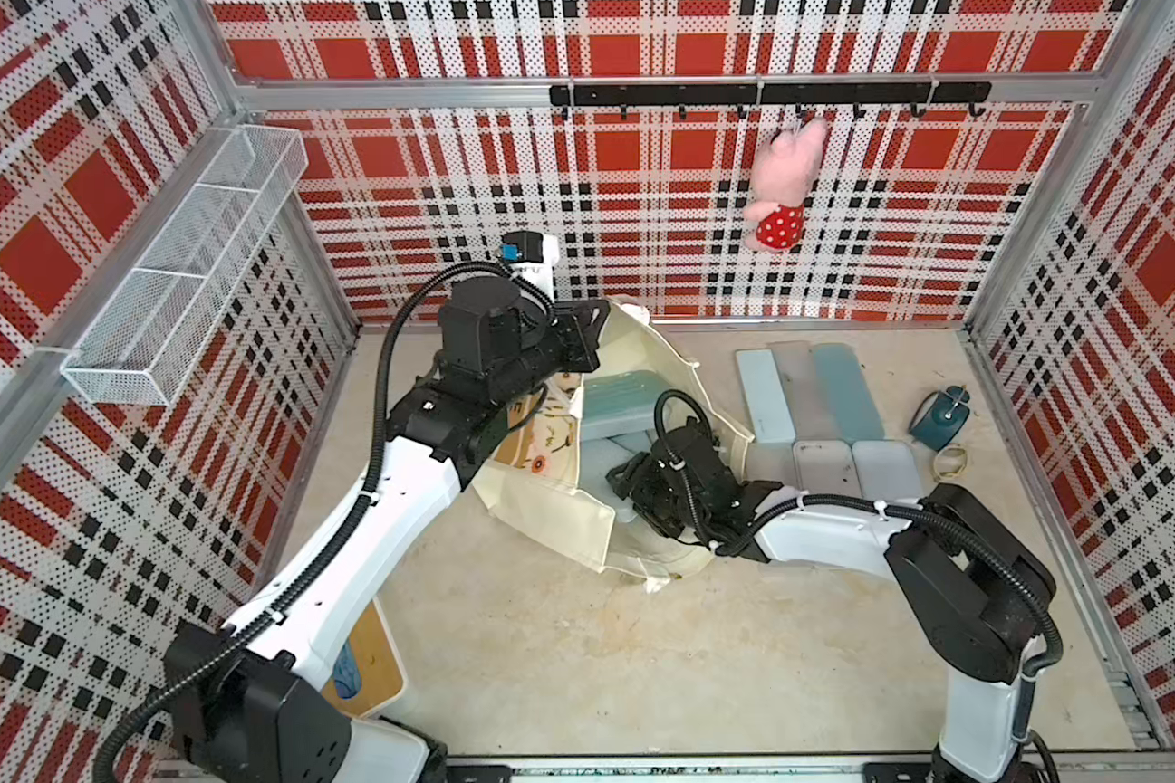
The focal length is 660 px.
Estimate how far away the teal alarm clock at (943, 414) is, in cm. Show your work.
Edge pixels: (918, 439), (968, 389)
True size: about 10.3 cm
Apparent size = sqrt((968 - 918)^2 + (439 - 389)^2) = 71 px
Depth = focal length * true size / apparent size = 660 * 10.3 / 71 = 95.7 cm
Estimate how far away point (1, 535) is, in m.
0.592
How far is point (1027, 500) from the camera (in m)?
1.012
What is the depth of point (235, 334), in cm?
93.8
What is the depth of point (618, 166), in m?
1.049
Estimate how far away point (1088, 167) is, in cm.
97.9
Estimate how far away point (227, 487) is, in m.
0.919
